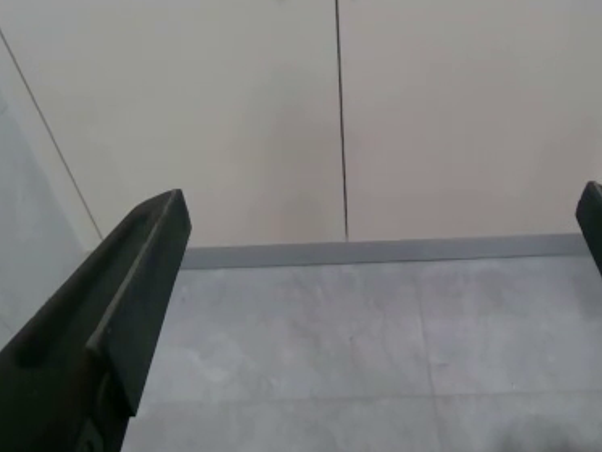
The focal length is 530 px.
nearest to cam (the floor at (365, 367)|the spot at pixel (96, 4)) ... the spot at pixel (96, 4)
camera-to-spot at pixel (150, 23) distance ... 0.652 metres
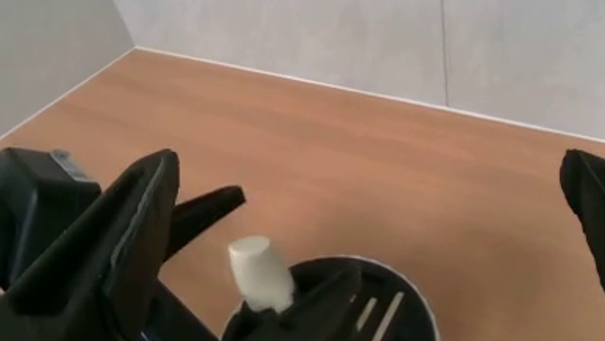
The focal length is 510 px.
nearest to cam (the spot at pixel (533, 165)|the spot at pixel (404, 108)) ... the spot at pixel (533, 165)
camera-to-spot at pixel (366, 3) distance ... 0.762 metres
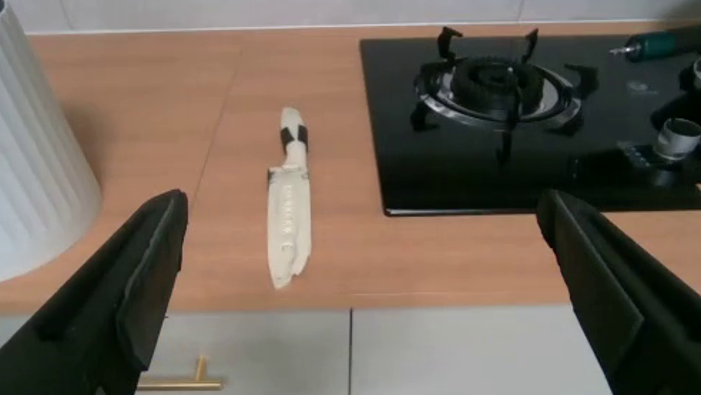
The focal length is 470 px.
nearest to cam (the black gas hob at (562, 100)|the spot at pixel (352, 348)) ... the spot at pixel (352, 348)
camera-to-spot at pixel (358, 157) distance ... 0.537 metres
